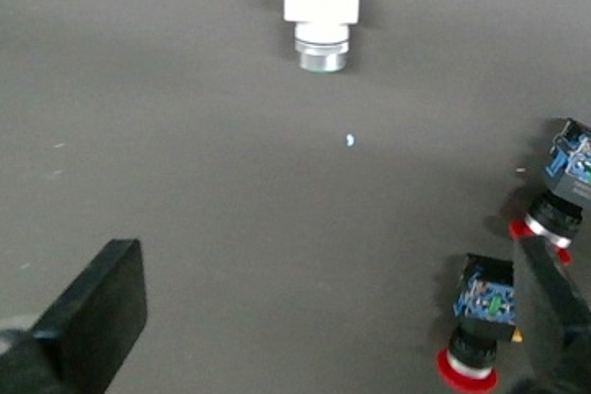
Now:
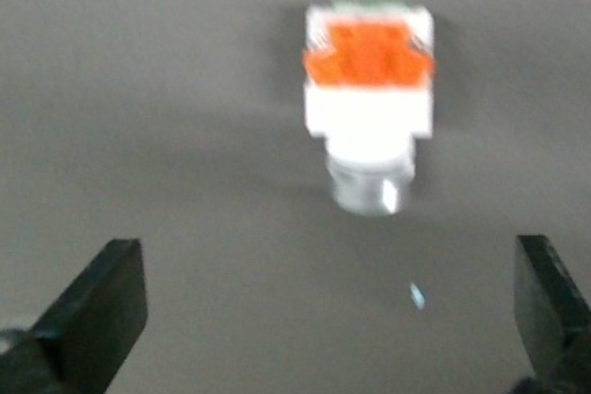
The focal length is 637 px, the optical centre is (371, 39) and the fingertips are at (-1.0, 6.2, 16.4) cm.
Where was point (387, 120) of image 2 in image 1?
[332, 13]
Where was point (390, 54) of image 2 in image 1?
out of view
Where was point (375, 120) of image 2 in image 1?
[325, 13]
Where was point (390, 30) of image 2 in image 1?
out of view
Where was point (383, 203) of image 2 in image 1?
[329, 68]
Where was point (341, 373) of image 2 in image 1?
[298, 189]
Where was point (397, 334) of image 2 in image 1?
[334, 162]
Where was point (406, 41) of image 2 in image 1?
out of view
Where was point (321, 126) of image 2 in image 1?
[293, 17]
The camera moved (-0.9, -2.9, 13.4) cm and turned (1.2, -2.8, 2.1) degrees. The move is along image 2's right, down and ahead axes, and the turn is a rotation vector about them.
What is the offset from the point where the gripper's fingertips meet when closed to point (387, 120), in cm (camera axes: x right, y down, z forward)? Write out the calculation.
In image 1: (332, 13)
Lens distortion: small
With the camera's turn undone = (332, 13) rotated by (-1.2, 2.8, -2.1) degrees = (363, 27)
Parallax in y = 27 - 120 = -93 px
Pixels from centre = 27 - 39 = -12 px
Depth = (focal length * move down - pixels from centre * move ahead) / parallax = (637 * (-2.9) - (-12) * 13.4) / (-93) = (-1847.3 - (-160.8)) / (-93) = -1686.5 / (-93) = 18.1 cm
Right of the camera = (x - centre x) * depth / focal length = (387 - 371) * 18.1 / 637 = 0.5 cm
Down from the camera = (y - centre y) * depth / focal length = (120 - 39) * 18.1 / 637 = 2.3 cm
Offset = (right, down, depth) - fingertips = (0.5, 2.3, 18.1) - (-1.0, 6.2, 16.4) = (1.5, -3.9, 1.7) cm
Would the fingertips close on that exact spot? no
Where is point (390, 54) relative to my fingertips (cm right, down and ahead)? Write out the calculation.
In image 1: out of view, so can't triangulate
Depth by eye ≈ 18.3 cm
Right of the camera = (x - centre x) * depth / focal length = (390 - 371) * 18.3 / 637 = 0.5 cm
Down from the camera = (y - centre y) * depth / focal length = (54 - 39) * 18.3 / 637 = 0.4 cm
Offset = (right, down, depth) - fingertips = (0.5, 0.4, 18.3) - (-1.0, 6.2, 16.4) = (1.5, -5.8, 1.9) cm
Would the fingertips close on that exact spot? no
